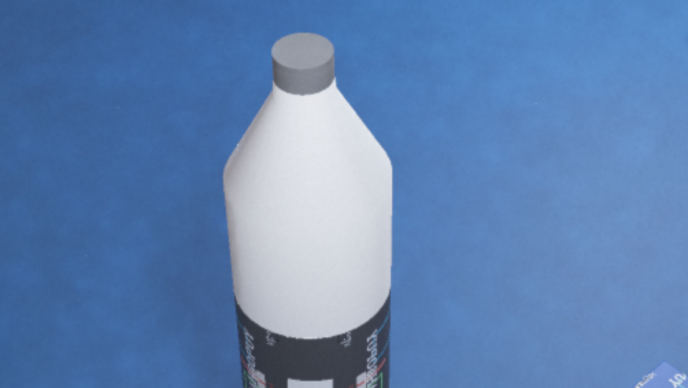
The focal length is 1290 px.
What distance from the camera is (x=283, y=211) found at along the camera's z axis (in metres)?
0.64

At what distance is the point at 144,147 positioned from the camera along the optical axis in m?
1.05

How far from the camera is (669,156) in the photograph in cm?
103.7

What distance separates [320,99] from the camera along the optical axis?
623 millimetres

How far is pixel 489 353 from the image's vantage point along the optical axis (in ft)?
2.91

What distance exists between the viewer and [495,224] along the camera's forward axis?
98.1 centimetres

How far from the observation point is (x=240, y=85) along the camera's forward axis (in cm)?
111.6
